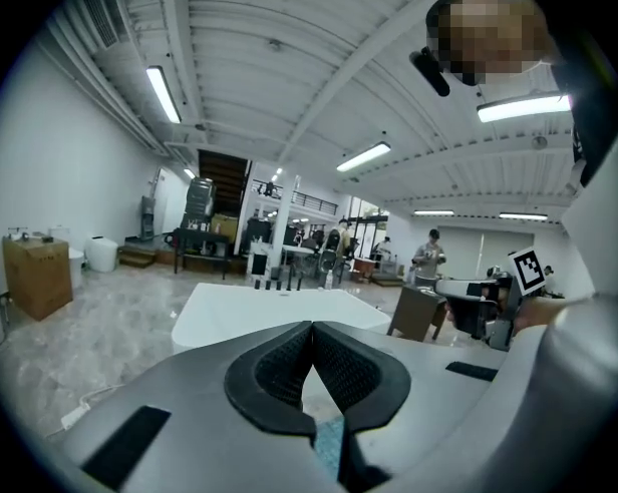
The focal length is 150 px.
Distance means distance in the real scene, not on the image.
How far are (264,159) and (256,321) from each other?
347.9 centimetres

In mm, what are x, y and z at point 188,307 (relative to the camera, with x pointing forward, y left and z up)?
(732, 727, -365)

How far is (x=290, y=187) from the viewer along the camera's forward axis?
11.478ft

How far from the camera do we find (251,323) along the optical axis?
79.6 cm

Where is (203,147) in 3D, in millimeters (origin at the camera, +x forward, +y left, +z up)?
(2578, 2320, 2179)

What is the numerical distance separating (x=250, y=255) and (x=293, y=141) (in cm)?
225.3

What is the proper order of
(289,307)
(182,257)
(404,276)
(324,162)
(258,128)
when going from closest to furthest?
1. (289,307)
2. (258,128)
3. (182,257)
4. (324,162)
5. (404,276)

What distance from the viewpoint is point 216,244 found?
10.334ft

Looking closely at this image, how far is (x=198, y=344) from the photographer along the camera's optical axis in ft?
1.66

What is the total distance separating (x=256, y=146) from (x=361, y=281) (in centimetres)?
475.8

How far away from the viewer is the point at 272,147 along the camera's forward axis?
2.88 m

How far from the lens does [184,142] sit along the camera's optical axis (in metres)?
2.34

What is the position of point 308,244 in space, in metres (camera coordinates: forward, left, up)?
(4.663, 0.014, 0.047)

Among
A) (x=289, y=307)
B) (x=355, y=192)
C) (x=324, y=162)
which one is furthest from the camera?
(x=355, y=192)

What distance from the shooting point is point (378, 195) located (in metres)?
4.42

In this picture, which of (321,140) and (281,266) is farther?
(281,266)

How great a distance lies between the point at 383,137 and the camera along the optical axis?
76.99 inches

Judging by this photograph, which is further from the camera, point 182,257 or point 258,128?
point 182,257

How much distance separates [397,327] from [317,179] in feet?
11.94

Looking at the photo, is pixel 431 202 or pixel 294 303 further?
pixel 431 202

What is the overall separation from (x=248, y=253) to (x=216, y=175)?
234.6 centimetres

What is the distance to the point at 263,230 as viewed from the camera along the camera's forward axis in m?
3.52

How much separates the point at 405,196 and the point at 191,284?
553.8 centimetres
